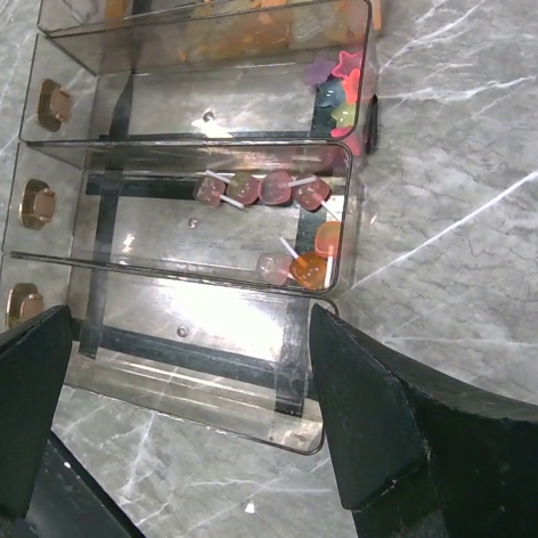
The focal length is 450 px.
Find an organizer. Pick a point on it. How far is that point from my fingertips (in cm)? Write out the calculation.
Where the fingertips would meet: at (187, 317), depth ≈ 14.9 cm
Organizer: at (184, 335), depth ≈ 31.9 cm
Ahead = object depth − fingertip depth = 31.9 − 14.9 = 17.0 cm
Right of the fingertips ≈ -0.8 cm
Down from the fingertips ≈ 3.4 cm
Total distance = √(ahead² + right² + down²) = √(17.0² + (-0.8)² + 3.4²) = 17.4 cm
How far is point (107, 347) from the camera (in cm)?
34.5
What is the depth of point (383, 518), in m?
0.086
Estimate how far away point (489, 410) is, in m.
0.065
